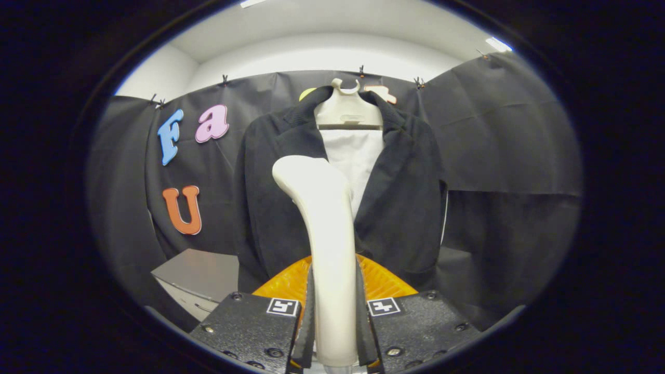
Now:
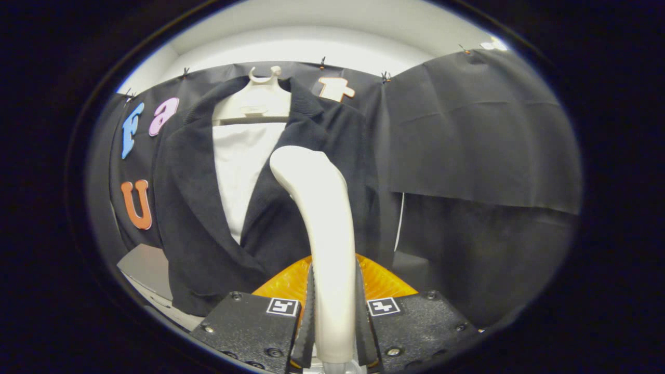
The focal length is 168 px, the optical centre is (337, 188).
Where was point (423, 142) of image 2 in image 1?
[462, 144]
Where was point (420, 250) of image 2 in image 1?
[463, 244]
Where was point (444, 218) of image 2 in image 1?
[485, 212]
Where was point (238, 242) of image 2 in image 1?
hidden
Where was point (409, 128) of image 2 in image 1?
[449, 131]
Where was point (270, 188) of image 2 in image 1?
[374, 189]
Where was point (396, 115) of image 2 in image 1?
[436, 119]
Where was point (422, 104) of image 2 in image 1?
[457, 108]
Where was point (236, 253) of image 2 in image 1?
hidden
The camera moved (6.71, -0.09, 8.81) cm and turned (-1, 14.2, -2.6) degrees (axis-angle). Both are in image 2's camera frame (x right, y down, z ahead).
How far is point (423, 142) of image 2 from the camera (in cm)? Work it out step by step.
Match in image 1: (462, 144)
Lens distortion: too large to triangulate
Depth ≈ 57.7 cm
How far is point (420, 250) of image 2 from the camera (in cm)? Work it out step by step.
Match in image 1: (463, 244)
Lens distortion: too large to triangulate
Depth ≈ 66.8 cm
